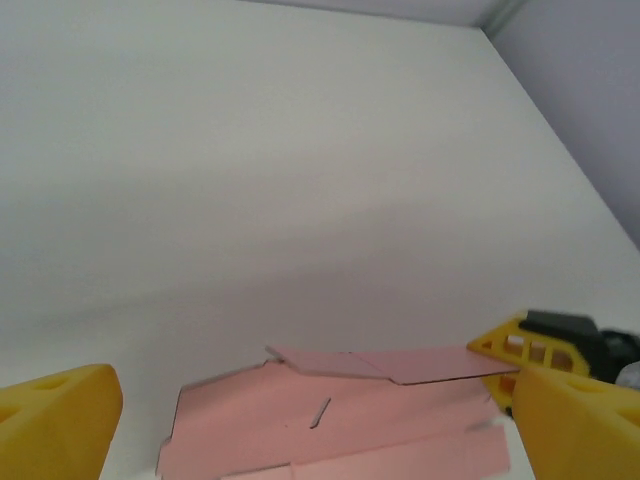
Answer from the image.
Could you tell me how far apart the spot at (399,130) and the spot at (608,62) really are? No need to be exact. The distance is about 434 mm.
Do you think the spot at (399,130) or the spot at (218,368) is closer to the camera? The spot at (218,368), by the look of it.
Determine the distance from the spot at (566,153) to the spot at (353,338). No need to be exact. They're about 545 mm apart.
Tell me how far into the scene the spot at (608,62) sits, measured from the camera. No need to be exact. Roughly 628 mm from the viewpoint.
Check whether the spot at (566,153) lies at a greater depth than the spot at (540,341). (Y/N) Y.
